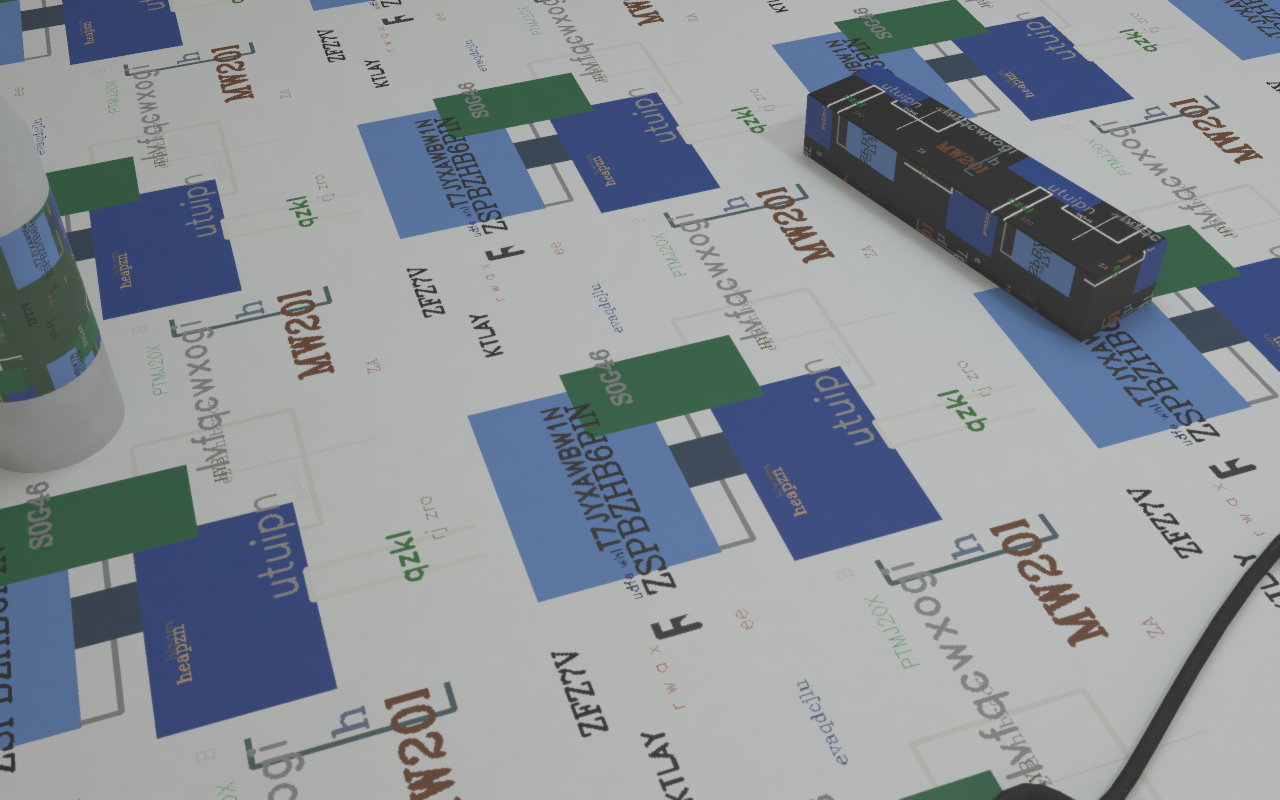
| depth of the box at (985, 201) | 27.0 inches |
| depth offset point (967, 130) relative to point (697, 670) | 7.4 inches |
| point (734, 84) or point (5, 209) farther away | point (734, 84) |
| real distance point (50, 384) to point (697, 670) | 11.0 inches |
| depth at point (86, 278) | 28.1 inches |
| point (75, 227) depth (from camera) | 29.2 inches |
